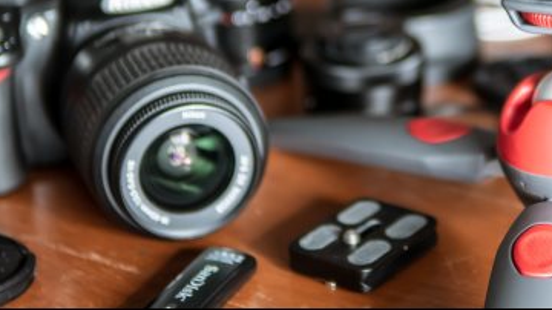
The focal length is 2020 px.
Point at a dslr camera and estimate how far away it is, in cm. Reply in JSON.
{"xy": [108, 80], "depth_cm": 79.0}
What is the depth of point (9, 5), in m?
0.823
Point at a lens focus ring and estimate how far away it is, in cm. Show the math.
Position in the image: (140, 79)
Endpoints: (63, 120), (235, 79)
Span in pixels = √((235 - 63)² + (120 - 79)²) = 177 px
Physical span ≈ 6.9 cm
Depth = focal length × physical span / span in pixels = 2020 × 6.9 / 177 = 78.7 cm
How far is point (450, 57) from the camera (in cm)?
92.3
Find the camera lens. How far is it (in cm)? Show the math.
Position in the image: (163, 131)
Endpoints: (92, 42), (230, 218)
Span in pixels = √((230 - 92)² + (218 - 42)²) = 224 px
Physical span ≈ 8.8 cm
Depth = focal length × physical span / span in pixels = 2020 × 8.8 / 224 = 79.4 cm
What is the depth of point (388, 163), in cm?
83.2
